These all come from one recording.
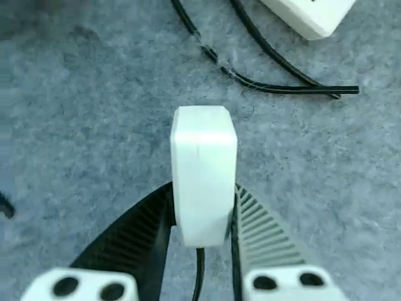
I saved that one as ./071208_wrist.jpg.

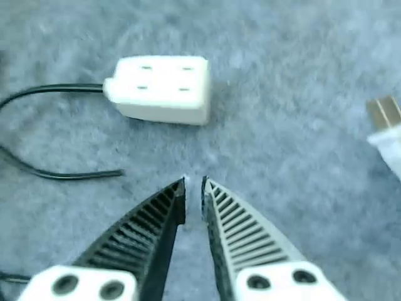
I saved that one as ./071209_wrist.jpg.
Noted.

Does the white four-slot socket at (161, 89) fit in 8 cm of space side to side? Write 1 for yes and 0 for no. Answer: 1
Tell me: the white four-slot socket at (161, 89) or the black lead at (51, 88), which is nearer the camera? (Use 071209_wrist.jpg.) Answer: The white four-slot socket is closest.
